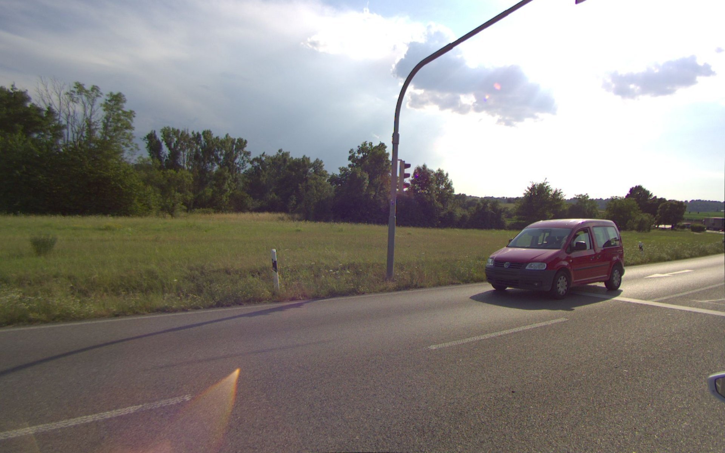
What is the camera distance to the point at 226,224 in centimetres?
1871

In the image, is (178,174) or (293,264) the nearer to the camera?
(293,264)

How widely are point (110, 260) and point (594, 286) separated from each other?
40.3 ft

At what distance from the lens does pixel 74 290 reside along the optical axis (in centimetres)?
680

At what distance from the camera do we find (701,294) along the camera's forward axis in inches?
351

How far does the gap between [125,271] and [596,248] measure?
36.5ft

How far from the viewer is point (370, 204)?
5397 centimetres

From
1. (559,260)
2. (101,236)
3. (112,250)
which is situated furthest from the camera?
(101,236)

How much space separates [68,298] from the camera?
6.61 m

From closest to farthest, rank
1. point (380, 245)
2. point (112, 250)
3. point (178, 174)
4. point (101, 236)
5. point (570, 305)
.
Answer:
point (570, 305) → point (112, 250) → point (101, 236) → point (380, 245) → point (178, 174)

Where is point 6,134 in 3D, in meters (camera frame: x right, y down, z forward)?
(-33.00, -8.37, 34.23)

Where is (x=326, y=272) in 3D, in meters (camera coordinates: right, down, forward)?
(-1.02, 1.11, 9.80)

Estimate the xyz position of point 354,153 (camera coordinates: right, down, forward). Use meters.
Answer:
(-2.17, -13.88, 71.20)

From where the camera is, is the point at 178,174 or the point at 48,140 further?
the point at 178,174

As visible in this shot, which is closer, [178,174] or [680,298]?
[680,298]

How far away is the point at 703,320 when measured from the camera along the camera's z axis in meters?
6.39

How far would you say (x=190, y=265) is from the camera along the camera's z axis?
886 centimetres

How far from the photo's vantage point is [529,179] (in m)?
72.7

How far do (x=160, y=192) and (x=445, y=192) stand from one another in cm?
4258

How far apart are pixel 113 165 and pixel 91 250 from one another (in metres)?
34.3

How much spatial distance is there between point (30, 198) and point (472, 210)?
188ft

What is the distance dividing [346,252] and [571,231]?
261 inches

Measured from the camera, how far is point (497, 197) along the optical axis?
212ft
